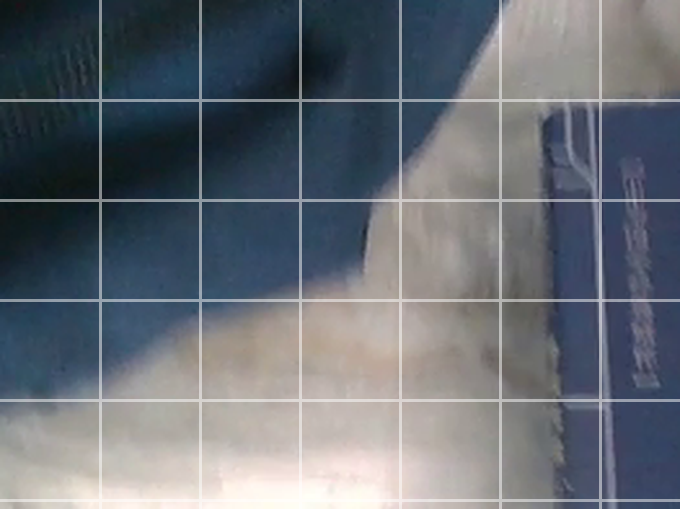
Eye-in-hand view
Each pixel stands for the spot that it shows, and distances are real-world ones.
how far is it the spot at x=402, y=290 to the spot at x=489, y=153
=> Best guess: 45 mm.
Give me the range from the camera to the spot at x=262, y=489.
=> It's roughly 214 mm from the lens.
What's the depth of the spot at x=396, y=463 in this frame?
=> I'd say 229 mm.
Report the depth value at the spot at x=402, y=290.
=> Looks like 239 mm.
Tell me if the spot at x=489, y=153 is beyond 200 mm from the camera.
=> yes
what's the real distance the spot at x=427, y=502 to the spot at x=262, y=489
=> About 41 mm.
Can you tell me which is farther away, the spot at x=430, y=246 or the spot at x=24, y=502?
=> The spot at x=430, y=246 lies farther out.
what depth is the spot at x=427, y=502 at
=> About 229 mm from the camera.
